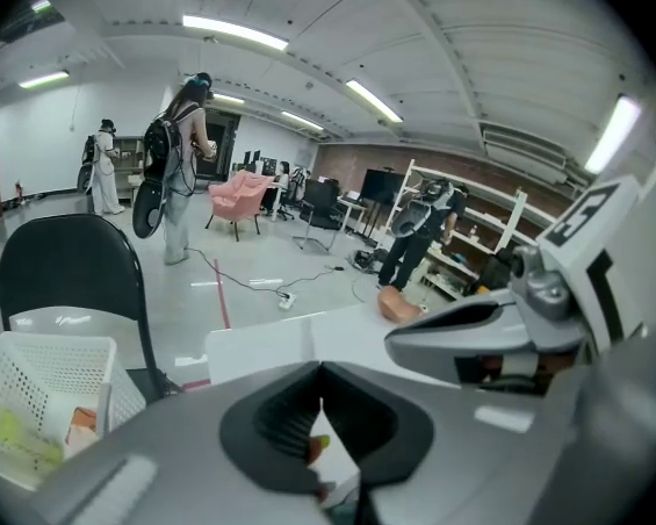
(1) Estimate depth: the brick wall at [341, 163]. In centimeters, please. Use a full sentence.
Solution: Along the camera's viewing axis, the brick wall at [341, 163] is 526.2 cm out.
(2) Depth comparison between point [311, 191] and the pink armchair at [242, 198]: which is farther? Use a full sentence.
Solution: Of point [311, 191] and the pink armchair at [242, 198], the more remote from the camera is point [311, 191].
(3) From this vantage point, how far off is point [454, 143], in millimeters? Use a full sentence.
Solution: In this image, the depth of point [454, 143] is roughly 2768 mm.
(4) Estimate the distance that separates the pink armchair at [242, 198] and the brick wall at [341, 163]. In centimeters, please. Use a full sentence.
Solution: The distance separating the pink armchair at [242, 198] and the brick wall at [341, 163] is roughly 441.4 cm.
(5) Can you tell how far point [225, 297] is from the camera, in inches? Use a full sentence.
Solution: Relative to the camera, point [225, 297] sits at a depth of 45.1 in.
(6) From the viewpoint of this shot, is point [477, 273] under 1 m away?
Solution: No
